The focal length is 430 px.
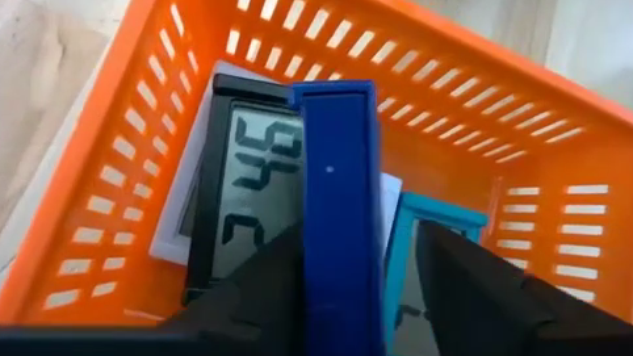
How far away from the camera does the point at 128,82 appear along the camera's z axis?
0.088 m

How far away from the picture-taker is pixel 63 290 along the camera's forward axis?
9.1cm

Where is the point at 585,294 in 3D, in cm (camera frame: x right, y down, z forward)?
(8.4, 3.6, 13.0)

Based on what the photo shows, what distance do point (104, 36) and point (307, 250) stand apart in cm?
10.0

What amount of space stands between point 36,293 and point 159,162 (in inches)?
1.98

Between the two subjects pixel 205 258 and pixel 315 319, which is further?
pixel 205 258

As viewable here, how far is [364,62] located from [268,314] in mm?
88

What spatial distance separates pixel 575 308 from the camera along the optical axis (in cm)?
6.2

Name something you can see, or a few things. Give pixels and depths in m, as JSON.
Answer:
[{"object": "teal box", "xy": [399, 268], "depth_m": 0.134}, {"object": "black-and-white display", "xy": [243, 178], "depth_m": 0.115}, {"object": "long dark blue block", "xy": [340, 223], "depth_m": 0.076}]

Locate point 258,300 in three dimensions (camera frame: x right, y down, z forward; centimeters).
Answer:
(-0.9, 1.9, 6.6)

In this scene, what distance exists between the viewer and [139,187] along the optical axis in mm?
115

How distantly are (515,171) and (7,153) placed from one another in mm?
171

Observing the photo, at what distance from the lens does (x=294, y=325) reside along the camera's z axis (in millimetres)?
79

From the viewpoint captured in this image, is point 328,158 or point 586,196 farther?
point 586,196

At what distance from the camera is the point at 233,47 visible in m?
0.138

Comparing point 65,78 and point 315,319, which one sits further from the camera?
point 65,78

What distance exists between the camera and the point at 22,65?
12.3 cm

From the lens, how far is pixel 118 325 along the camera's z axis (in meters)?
0.123
